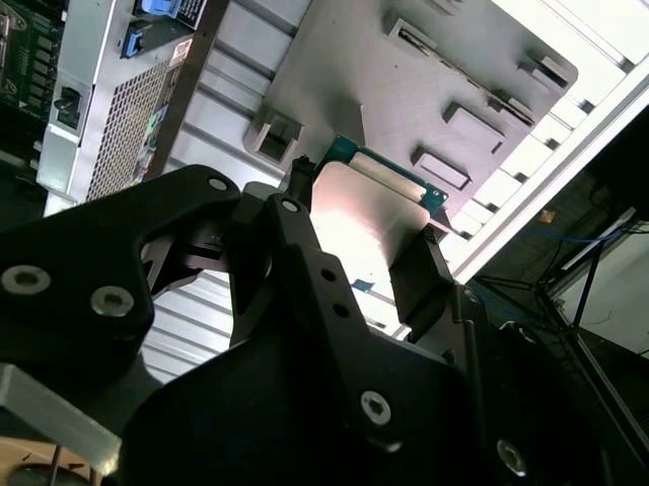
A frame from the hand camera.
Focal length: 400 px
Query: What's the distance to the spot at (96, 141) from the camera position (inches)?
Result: ~8.7 inches
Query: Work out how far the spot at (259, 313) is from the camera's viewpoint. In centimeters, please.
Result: ~9.6 centimeters
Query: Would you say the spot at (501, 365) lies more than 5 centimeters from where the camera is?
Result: yes
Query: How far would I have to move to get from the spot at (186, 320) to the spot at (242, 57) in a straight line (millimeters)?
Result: ~329 millimeters
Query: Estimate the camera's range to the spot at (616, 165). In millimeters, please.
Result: ~1169 millimeters
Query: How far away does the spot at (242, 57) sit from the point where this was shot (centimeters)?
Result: ~33.5 centimeters
